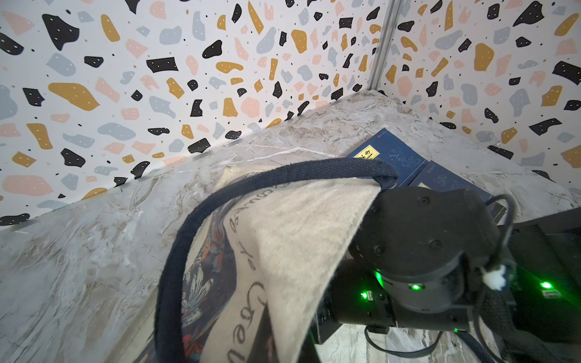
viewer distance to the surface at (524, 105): 50 centimetres.
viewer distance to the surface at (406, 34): 64 centimetres.
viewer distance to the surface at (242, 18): 44 centimetres.
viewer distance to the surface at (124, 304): 32 centimetres.
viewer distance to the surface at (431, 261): 11 centimetres.
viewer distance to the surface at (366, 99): 70 centimetres.
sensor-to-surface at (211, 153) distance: 54 centimetres.
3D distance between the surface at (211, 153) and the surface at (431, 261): 53 centimetres.
